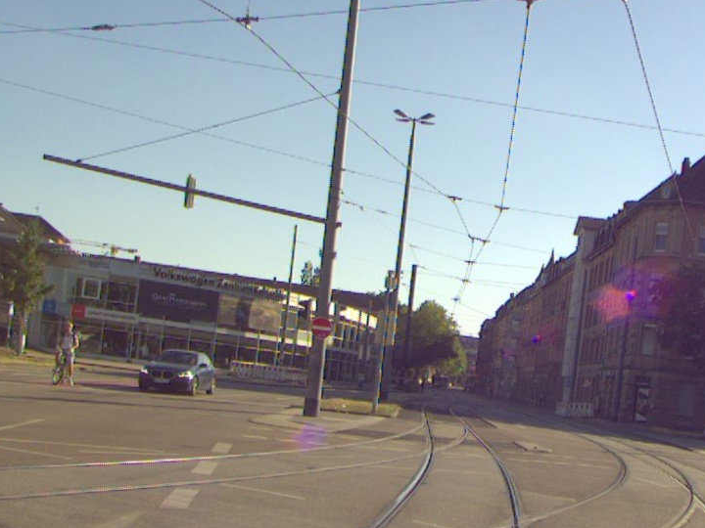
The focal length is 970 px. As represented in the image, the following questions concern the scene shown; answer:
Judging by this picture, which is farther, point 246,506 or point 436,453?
point 436,453

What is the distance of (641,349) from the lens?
67067 mm

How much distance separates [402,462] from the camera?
16728 mm

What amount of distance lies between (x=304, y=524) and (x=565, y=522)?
3.70 meters

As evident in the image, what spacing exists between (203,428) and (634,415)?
54.0 m

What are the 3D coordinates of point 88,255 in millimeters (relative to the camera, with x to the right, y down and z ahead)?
(-19303, -434, 73630)

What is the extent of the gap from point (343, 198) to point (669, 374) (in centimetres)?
4483

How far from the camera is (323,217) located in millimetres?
27511

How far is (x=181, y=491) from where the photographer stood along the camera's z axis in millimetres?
10097

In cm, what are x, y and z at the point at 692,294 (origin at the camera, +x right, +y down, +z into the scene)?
(2046, 174, 5695)

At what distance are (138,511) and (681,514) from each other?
342 inches

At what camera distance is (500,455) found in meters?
21.7

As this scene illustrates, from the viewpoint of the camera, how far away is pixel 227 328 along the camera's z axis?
78.2 meters

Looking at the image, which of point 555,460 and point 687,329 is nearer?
point 555,460

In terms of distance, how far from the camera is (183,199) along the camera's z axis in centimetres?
2799

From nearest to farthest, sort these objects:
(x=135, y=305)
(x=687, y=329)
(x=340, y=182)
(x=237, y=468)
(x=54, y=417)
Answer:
(x=237, y=468) < (x=54, y=417) < (x=340, y=182) < (x=687, y=329) < (x=135, y=305)

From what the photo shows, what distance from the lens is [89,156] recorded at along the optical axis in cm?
2812

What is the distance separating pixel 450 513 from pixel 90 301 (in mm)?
66944

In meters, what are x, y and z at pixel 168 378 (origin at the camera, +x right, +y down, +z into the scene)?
(-5.86, 3.59, 31.31)

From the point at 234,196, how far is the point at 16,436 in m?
15.0

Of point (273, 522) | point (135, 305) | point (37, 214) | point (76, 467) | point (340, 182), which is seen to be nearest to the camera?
point (273, 522)

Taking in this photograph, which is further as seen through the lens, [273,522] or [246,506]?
[246,506]

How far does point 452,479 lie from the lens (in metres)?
14.7
